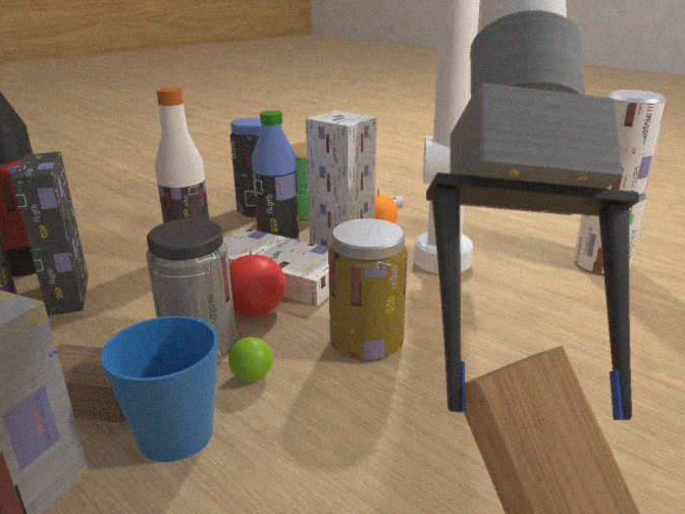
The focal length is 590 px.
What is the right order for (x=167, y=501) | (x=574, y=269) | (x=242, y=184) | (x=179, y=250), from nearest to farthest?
(x=167, y=501)
(x=179, y=250)
(x=574, y=269)
(x=242, y=184)

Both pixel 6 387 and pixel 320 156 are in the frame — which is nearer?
pixel 6 387

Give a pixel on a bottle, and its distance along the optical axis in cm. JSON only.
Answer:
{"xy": [178, 162], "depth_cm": 74.9}

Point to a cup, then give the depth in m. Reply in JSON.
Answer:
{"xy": [170, 401], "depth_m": 0.457}

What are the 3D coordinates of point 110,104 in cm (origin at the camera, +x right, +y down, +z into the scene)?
(-68.1, -44.8, 177.1)

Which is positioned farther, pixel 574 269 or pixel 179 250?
pixel 574 269

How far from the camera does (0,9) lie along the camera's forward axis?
245.1 centimetres

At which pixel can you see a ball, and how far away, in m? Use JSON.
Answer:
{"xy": [250, 359], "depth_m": 0.563}

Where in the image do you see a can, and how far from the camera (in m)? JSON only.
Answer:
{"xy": [637, 135], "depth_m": 0.694}

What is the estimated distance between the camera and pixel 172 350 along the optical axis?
528 mm

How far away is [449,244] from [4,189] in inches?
26.03

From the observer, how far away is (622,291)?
0.921 feet

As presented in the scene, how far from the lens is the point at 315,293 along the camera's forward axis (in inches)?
27.86

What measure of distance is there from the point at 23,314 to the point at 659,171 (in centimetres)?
117.3

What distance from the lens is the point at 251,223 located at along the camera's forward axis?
0.948m

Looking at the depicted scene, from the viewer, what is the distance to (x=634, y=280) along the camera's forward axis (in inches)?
30.11

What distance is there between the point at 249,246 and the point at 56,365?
0.374 m

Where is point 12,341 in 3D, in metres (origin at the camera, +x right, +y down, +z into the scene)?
(-0.216, 0.055, 0.398)

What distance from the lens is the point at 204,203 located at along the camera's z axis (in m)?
0.791

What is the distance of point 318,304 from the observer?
2.351ft

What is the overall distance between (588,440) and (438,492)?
24.0 cm
